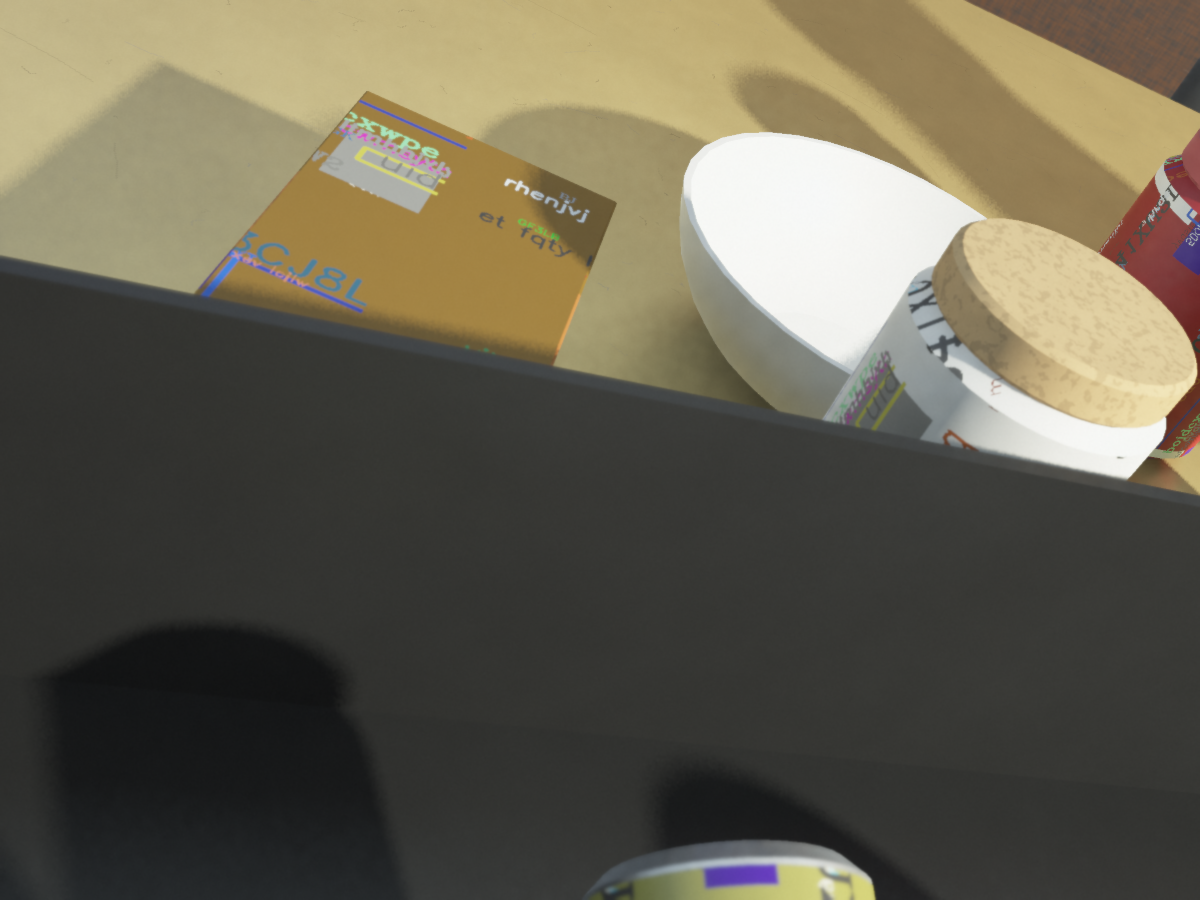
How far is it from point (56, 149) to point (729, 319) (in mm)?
242

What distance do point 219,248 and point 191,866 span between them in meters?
0.234

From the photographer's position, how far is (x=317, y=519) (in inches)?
11.33

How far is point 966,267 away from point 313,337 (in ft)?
0.577

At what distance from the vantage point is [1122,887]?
0.391 metres

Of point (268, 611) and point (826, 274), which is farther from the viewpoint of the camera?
point (826, 274)

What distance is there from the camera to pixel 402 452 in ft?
0.911

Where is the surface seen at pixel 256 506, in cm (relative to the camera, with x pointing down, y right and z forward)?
(1.2, -7.3, 28.2)

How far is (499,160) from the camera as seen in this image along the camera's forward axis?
1.473 feet

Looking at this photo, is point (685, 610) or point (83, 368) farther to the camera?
point (685, 610)

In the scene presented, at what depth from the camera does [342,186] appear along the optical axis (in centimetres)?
40.3

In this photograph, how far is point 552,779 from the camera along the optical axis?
1.129 feet

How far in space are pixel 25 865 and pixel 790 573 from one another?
0.182 m

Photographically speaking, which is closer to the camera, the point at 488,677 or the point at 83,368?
the point at 83,368

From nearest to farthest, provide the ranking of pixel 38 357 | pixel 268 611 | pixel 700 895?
pixel 700 895, pixel 38 357, pixel 268 611

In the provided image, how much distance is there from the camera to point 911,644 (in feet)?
1.155

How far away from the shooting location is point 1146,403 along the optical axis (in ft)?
1.092

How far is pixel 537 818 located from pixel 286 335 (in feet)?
0.483

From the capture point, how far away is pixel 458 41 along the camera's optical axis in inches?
25.17

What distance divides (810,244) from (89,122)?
0.963ft

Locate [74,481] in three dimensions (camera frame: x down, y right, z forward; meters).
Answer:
(0.006, -0.107, 0.270)

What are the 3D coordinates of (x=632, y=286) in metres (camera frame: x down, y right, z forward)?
(-0.066, 0.013, 0.537)

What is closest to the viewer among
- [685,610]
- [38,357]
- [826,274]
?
[38,357]
